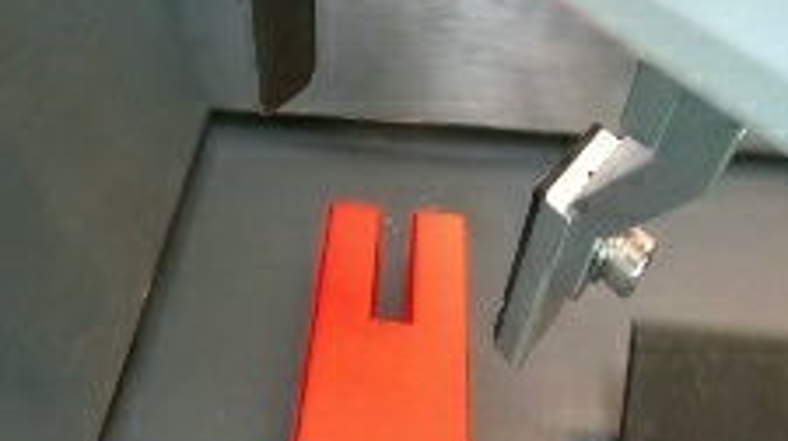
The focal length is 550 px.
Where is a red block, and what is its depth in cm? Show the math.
Location: (383, 414)
Opposite edges: (309, 351), (465, 369)
Apparent span = sqrt((465 - 309)^2 + (369 - 351)^2) = 157 px
True span ≈ 6.1 cm
Distance = focal length * true span / apparent span = 550 * 6.1 / 157 = 21.4 cm
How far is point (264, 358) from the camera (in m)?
0.242
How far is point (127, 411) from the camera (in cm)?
22.8
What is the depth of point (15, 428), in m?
0.191
